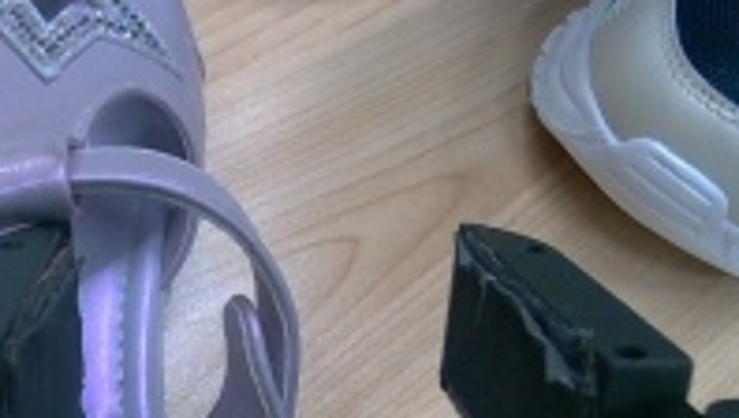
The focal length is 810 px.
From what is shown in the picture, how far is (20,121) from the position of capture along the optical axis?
114mm

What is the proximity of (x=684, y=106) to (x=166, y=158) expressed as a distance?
13.7cm

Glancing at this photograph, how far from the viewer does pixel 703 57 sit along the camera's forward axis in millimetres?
202

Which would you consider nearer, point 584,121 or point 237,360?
point 237,360

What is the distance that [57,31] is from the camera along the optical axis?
0.13 meters

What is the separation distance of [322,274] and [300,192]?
23 millimetres

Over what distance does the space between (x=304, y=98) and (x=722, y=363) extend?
0.408ft

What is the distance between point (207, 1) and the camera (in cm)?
22.3

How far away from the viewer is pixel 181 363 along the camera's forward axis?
16.4 cm

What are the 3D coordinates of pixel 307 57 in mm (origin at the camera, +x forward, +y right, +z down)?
(225, -18, -41)

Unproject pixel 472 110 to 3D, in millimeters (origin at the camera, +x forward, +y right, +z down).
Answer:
(236, 27, -27)

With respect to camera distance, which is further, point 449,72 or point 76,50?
point 449,72

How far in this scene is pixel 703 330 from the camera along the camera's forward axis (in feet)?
0.73

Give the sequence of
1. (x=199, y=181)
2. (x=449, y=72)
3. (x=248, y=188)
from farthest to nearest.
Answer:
(x=449, y=72) > (x=248, y=188) > (x=199, y=181)

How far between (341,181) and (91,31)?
0.08m

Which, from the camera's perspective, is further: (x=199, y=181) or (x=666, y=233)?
(x=666, y=233)

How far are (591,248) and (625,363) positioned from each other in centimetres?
14.7

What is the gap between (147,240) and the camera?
0.16 meters

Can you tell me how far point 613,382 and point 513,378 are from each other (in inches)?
0.66

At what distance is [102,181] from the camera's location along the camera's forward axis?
3.33 inches

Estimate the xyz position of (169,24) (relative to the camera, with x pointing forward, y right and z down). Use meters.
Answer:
(0.159, -0.039, -0.036)

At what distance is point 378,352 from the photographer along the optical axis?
183 millimetres

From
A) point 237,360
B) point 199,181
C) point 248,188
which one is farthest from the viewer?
point 248,188
